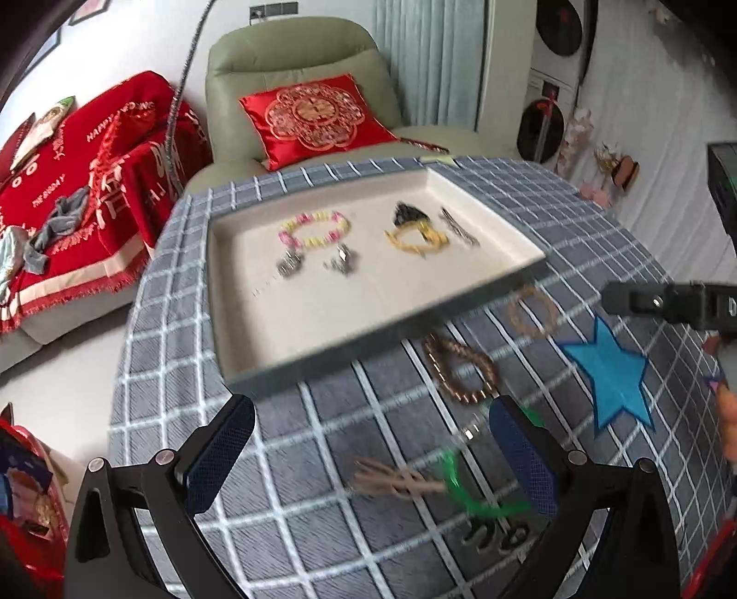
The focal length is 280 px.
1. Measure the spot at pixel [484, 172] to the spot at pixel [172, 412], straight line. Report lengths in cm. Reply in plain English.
The distance of the spot at pixel [484, 172] from the spot at pixel [172, 412] is about 55.0 centimetres.
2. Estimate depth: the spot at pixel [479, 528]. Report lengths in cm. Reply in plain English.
The spot at pixel [479, 528] appears at a camera distance of 12.1 centimetres.
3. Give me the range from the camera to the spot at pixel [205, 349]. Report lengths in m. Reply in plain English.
The spot at pixel [205, 349] has a depth from the camera of 0.200 metres.
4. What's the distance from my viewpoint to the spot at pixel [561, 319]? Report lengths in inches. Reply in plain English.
From the viewpoint of this photo, the spot at pixel [561, 319] is 8.7 inches away.
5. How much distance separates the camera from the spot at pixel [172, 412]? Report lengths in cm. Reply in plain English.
From where the picture was taken, the spot at pixel [172, 412] is about 16.3 centimetres away.
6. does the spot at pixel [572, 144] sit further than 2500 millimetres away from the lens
No
